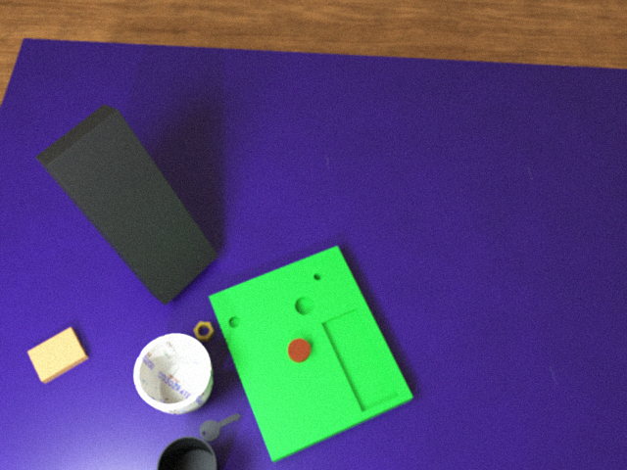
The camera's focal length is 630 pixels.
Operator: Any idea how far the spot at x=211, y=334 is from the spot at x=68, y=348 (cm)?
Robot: 15.4
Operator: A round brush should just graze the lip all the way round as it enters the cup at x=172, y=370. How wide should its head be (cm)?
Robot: 6.5
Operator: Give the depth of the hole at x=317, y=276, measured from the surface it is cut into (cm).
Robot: 0.9
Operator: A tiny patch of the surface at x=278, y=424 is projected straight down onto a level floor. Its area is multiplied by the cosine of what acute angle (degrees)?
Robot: 0
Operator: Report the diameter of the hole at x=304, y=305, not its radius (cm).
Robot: 2.2
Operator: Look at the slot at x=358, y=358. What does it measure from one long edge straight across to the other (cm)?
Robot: 4.2
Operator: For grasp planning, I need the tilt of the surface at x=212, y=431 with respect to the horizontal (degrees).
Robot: 1
